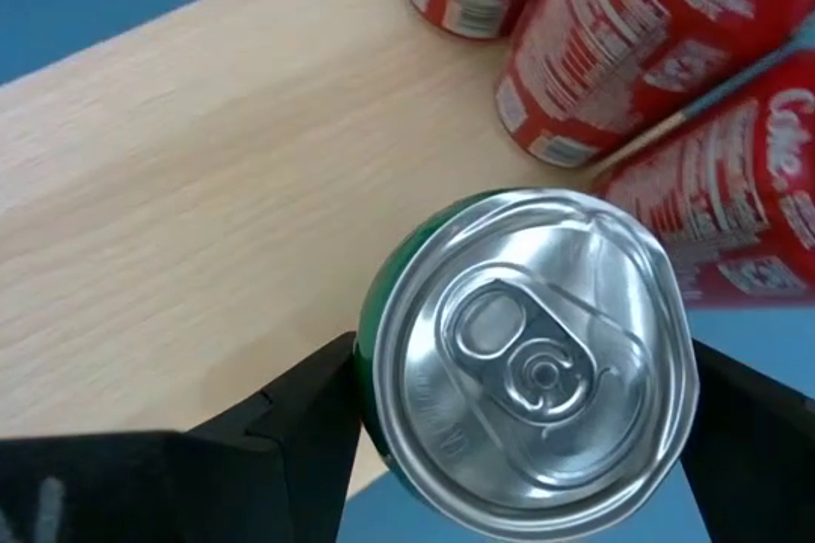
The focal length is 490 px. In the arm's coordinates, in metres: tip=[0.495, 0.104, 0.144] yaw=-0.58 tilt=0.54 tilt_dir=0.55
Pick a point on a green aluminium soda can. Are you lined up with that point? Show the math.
Green aluminium soda can: at (522, 349)
Spot straight below the gripper: (520, 358)
Offset right in the image: about -0.011 m
Offset up in the image: about 0.002 m
Image right, in the arm's axes = (cos(yaw), sin(yaw)) = (cos(-0.58), sin(-0.58)) = (0.836, -0.548)
Image up, in the arm's axes = (-sin(yaw), cos(yaw)) = (0.548, 0.836)
Move = offset right * image right + offset up * image up = -0.011 * (0.836, -0.548) + 0.002 * (0.548, 0.836) = (-0.008, 0.008) m
Goal = tip + move = (0.495, 0.104) + (-0.008, 0.008) = (0.487, 0.112) m
Distance to move = sqrt((-0.008)^2 + 0.008^2) = 0.011 m
Lined up (within 0.02 m)? 0.011 < 0.02, so yes
